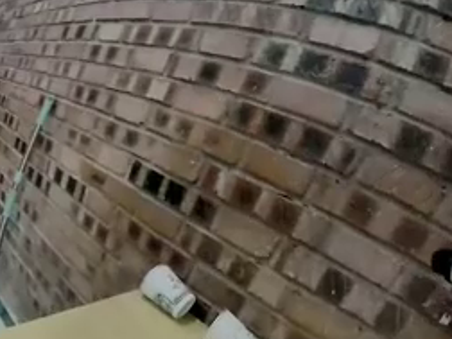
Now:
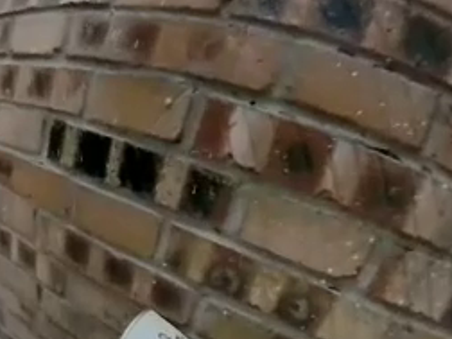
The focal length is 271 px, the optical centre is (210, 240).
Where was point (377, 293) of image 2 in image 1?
[279, 268]
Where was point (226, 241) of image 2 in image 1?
[210, 233]
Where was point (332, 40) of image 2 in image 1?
[267, 142]
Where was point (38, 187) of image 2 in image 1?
[119, 194]
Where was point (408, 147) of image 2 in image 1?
[296, 194]
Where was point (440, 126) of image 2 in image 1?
[314, 184]
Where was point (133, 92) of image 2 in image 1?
[177, 155]
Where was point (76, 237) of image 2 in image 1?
[135, 224]
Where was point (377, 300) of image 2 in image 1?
[279, 272]
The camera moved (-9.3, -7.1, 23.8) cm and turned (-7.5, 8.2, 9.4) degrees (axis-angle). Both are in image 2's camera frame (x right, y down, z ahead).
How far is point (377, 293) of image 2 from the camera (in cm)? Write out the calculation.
Same point in image 1: (279, 268)
Lens distortion: too large to triangulate
Depth ≈ 21.2 cm
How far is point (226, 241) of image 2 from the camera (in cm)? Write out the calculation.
Same point in image 1: (210, 233)
Lens distortion: small
Corrected for the turn = (210, 233) rotated by (7.5, -8.2, -9.4) degrees = (167, 200)
Parallax in x = 167 - 226 = -59 px
Pixels from centre = 167 - 210 = -43 px
Depth = (focal length * move right - pixels from centre * move ahead) / parallax = (271 * (-9.3) - (-43) * 23.8) / (-59) = (-2520.3 - (-1023.4)) / (-59) = -1496.9 / (-59) = 25.4 cm
